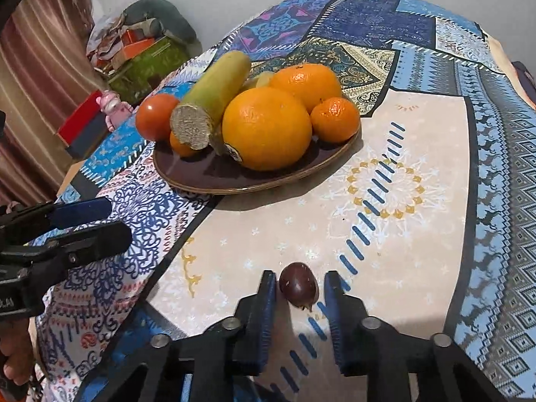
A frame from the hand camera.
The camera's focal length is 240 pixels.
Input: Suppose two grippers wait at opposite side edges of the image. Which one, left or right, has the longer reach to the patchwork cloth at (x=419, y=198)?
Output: left
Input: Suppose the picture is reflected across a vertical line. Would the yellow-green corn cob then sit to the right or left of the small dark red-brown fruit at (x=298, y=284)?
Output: right
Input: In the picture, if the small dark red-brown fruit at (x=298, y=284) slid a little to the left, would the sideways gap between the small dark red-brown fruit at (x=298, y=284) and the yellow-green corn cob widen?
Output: no
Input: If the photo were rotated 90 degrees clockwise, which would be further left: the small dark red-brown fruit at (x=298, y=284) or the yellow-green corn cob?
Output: the small dark red-brown fruit
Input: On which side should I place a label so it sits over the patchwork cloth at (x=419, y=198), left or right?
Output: right
